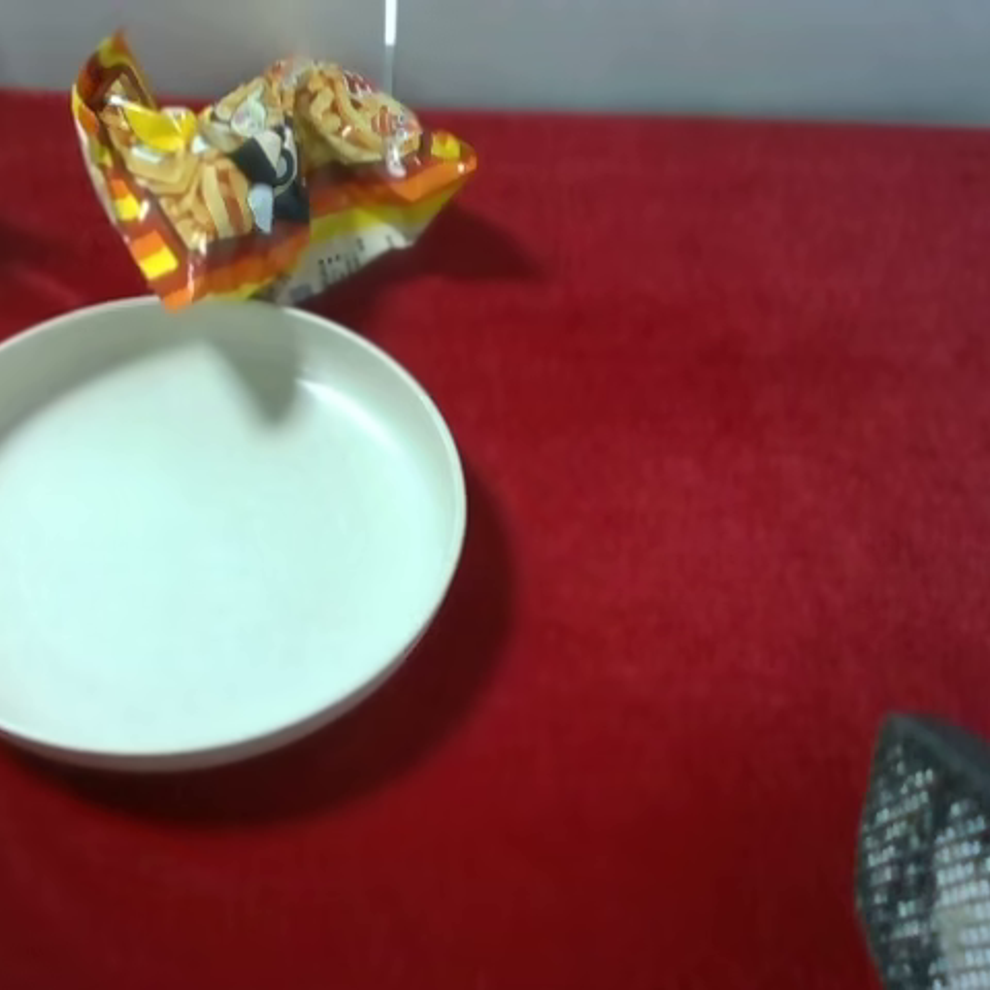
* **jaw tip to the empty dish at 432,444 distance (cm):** 35
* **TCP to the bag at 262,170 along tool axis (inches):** 16
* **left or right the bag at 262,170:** left
